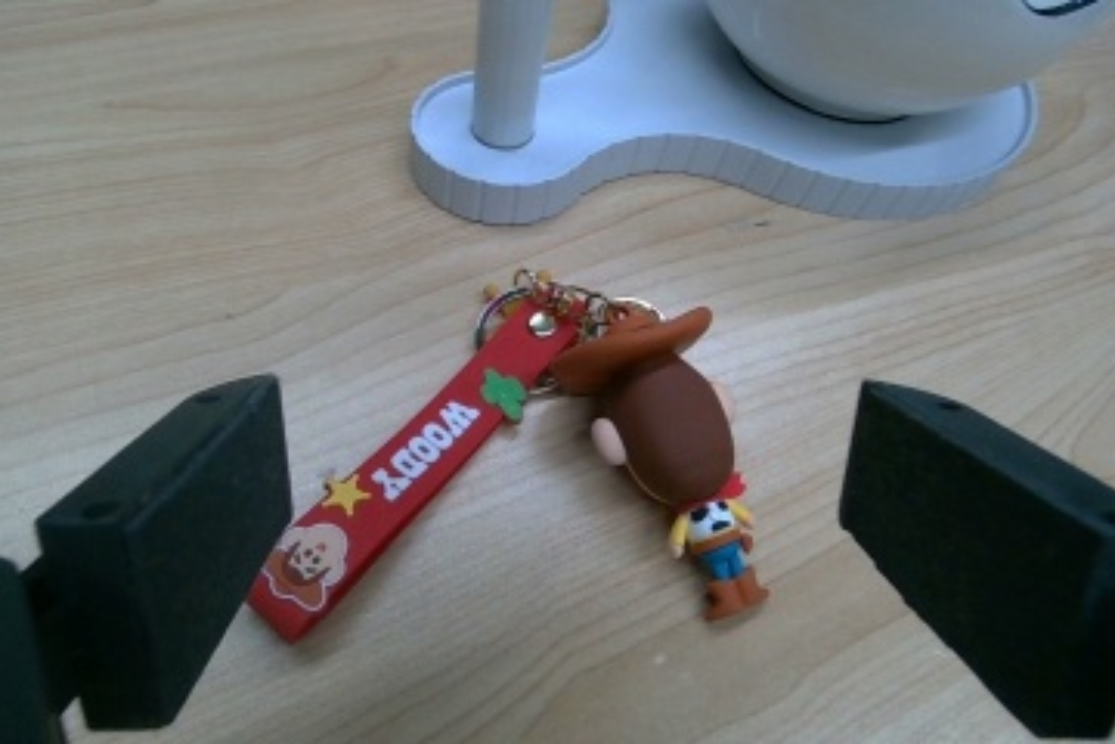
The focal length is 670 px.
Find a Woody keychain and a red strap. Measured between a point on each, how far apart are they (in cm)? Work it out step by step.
Woody keychain: at (673, 432), depth ≈ 15.0 cm
Red strap: at (329, 547), depth ≈ 13.9 cm
Gap in the image plane ≈ 7.7 cm
Depth gap = 15.0 - 13.9 = 1.1 cm
Straight-line distance = √(gap in the image plane² + depth gap²) = √(7.7² + 1.1²) = 7.8 cm
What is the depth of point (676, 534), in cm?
15.4
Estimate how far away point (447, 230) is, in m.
0.206
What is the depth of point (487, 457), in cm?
16.7
